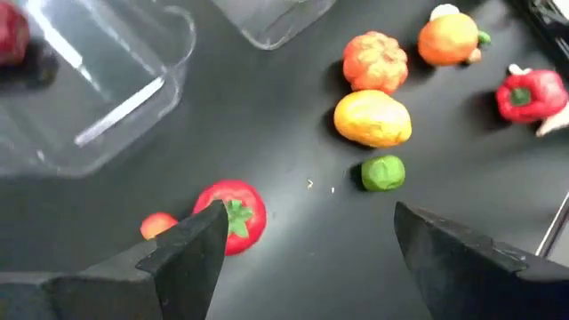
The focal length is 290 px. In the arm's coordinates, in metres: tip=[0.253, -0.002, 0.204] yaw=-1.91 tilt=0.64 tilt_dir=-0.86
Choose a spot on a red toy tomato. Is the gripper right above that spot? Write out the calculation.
Red toy tomato: pixel (232, 191)
Going straight down, the gripper lands at: (239, 217)
Error right in the image ≈ -0.006 m
Error up in the image ≈ 0.022 m
Image right, in the arm's axes = (cos(yaw), sin(yaw)) = (cos(-1.91), sin(-1.91)) = (-0.333, -0.943)
Image up, in the arm's axes = (-sin(yaw), cos(yaw)) = (0.943, -0.333)
Move = error right × image right + error up × image up = -0.006 × (-0.333, -0.943) + 0.022 × (0.943, -0.333) = (0.023, -0.002) m
Target = tip + move = (0.253, -0.002) + (0.023, -0.002) = (0.276, -0.004) m
Length of the move = √(0.023² + (-0.002)²) = 0.023 m
Lined up (within 0.02 m)? 0.023 ≥ 0.02, so no
